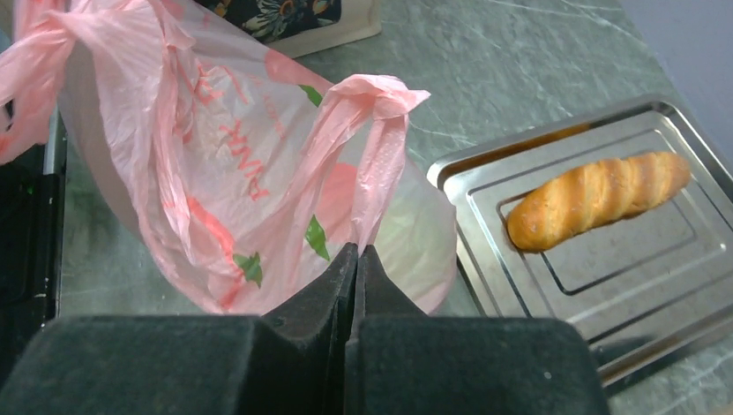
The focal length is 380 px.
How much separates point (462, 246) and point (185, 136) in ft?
0.851

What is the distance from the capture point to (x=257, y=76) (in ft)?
0.895

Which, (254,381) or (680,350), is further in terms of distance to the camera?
(680,350)

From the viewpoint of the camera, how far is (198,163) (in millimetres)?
221

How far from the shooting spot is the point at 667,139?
44.3cm

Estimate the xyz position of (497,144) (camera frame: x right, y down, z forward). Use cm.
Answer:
(14.3, -6.9, 41.2)

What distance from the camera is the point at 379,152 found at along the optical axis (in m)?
0.136

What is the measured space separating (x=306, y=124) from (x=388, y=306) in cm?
21.4

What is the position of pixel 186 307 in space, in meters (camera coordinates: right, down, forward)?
(-0.154, 0.086, 0.330)

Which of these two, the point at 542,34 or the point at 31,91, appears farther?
the point at 542,34

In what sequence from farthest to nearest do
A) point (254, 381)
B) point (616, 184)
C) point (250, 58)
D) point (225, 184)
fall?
point (616, 184), point (250, 58), point (225, 184), point (254, 381)

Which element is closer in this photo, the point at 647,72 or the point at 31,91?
the point at 31,91

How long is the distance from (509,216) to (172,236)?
0.311m

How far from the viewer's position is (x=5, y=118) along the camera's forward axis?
6.27 inches

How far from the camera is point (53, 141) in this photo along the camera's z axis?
1.232 ft

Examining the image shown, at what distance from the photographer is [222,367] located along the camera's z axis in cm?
3.1

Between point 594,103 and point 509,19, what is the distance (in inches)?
6.17

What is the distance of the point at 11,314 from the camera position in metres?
0.315

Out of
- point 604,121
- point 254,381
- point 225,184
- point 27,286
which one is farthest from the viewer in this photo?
point 604,121

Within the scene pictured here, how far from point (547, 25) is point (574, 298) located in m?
0.361

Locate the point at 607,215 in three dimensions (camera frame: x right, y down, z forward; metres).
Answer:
(0.236, 0.007, 0.368)

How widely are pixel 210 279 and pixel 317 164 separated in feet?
0.248

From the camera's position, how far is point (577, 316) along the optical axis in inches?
13.99
